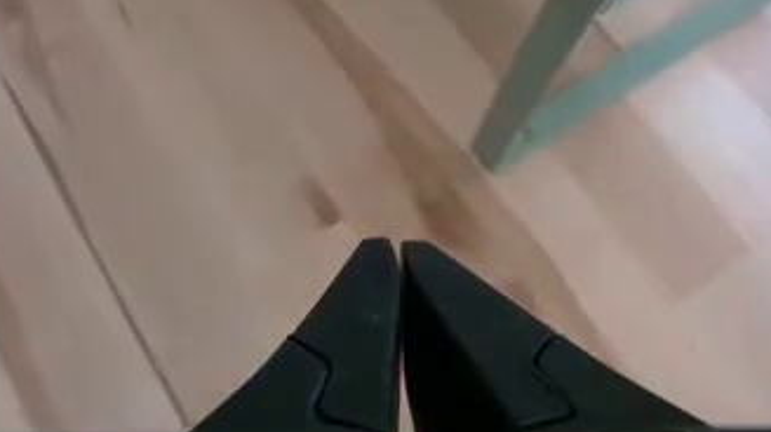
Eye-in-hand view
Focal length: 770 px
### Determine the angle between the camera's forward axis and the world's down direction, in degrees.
20

